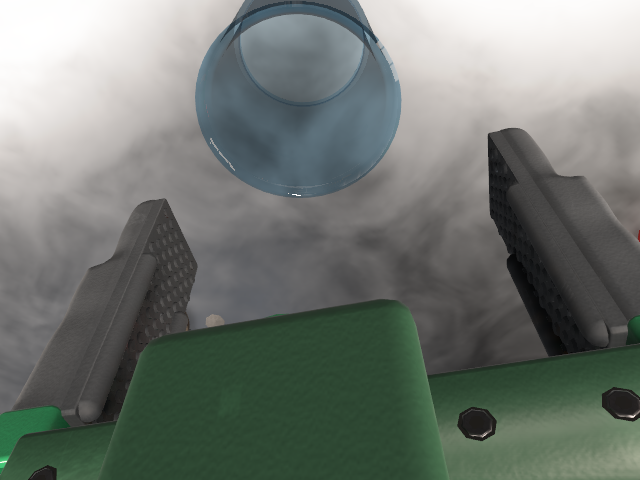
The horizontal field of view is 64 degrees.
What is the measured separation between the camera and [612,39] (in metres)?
0.25

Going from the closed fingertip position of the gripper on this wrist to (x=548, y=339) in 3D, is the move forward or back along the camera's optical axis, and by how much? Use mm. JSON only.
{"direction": "back", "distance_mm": 45}

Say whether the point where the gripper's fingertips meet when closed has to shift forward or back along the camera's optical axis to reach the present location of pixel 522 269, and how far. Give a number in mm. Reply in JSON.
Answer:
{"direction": "back", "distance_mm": 28}

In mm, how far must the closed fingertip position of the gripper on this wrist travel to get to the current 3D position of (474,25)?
140

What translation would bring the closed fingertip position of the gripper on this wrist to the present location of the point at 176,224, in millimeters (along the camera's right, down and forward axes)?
(-48, 6, 2)

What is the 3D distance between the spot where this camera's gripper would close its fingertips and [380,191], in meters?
0.14

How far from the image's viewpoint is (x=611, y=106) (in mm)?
266

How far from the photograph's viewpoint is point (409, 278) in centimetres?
33.5

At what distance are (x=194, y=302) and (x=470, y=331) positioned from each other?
19.4 cm

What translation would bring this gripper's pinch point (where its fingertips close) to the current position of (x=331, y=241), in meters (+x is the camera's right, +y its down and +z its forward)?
(0.004, 0.012, 0.158)

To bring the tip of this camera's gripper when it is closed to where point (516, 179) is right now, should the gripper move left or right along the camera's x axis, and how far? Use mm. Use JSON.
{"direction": "right", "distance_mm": 44}

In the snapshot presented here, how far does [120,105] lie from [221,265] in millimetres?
113

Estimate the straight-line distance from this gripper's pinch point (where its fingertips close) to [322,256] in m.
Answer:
0.17

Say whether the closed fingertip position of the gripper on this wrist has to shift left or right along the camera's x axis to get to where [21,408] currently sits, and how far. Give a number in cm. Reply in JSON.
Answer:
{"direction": "left", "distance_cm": 6.0}

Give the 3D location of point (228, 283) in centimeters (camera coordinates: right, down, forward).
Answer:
(-6.0, 2.8, 33.6)

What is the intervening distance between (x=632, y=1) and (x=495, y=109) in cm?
7.3

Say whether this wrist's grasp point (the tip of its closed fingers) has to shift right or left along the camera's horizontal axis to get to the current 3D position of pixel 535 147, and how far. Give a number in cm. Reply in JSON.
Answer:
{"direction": "right", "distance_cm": 5.2}

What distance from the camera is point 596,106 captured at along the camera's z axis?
0.27m

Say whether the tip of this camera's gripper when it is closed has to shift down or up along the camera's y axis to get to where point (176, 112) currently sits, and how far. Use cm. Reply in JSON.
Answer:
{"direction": "up", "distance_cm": 5.5}

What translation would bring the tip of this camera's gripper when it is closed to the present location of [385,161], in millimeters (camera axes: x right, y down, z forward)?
(33, -32, 126)
